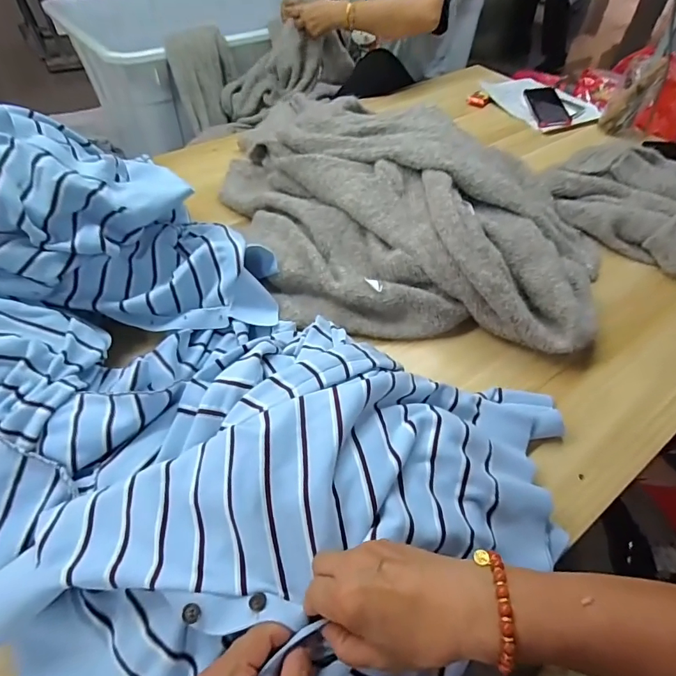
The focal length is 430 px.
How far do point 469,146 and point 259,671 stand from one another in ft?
2.387

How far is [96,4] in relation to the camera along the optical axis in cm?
142.4

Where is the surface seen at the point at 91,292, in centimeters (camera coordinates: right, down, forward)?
(-32.1, -5.9, 56.0)

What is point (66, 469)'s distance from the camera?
1.400ft

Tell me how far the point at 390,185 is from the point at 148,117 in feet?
3.637

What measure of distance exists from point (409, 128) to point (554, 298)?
380 mm

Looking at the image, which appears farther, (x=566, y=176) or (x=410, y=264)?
(x=566, y=176)

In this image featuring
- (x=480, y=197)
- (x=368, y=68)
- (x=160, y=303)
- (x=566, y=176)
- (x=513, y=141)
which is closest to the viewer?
(x=160, y=303)

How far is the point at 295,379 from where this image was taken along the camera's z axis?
17.70 inches

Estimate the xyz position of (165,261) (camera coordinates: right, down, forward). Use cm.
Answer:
(-23.5, -10.4, 58.7)

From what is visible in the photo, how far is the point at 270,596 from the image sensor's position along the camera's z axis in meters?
0.334

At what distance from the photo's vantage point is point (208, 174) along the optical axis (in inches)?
37.36

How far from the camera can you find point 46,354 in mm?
472

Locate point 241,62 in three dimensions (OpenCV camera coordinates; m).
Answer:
(-0.284, -0.813, 1.271)

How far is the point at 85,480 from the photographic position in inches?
16.97

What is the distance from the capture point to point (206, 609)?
0.324 meters

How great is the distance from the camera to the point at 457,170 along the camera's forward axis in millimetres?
645

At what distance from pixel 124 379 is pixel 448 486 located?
14.88 inches

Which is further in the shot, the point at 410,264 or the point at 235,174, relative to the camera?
the point at 235,174

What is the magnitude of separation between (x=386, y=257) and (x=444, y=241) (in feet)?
0.268

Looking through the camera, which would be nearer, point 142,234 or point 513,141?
point 142,234

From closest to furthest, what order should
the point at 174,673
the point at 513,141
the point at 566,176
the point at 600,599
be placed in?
the point at 600,599
the point at 174,673
the point at 566,176
the point at 513,141

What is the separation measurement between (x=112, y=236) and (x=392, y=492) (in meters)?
0.459
